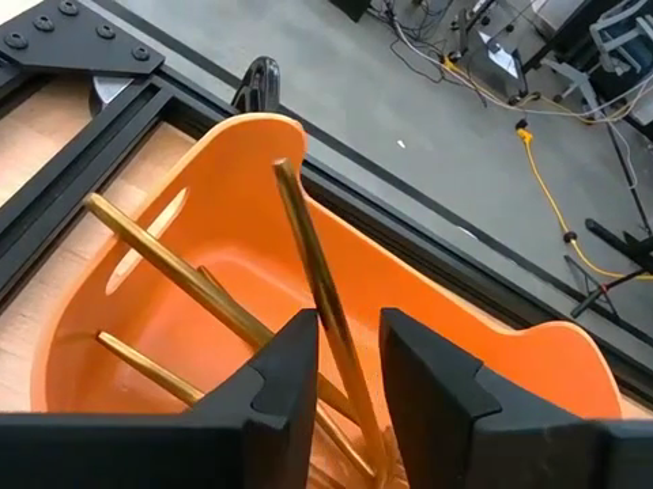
- depth reading for the spot at (165, 152): 23.7 cm
- depth of the spot at (525, 227): 229.1 cm
- Euclidean the spot at (105, 185)–the spot at (165, 152): 4.4 cm
- direct distance the spot at (236, 27)–the spot at (180, 211): 198.5 cm
- the spot at (433, 406) camera distance: 7.1 cm
- the spot at (525, 227) to the spot at (433, 406) dist: 243.6 cm
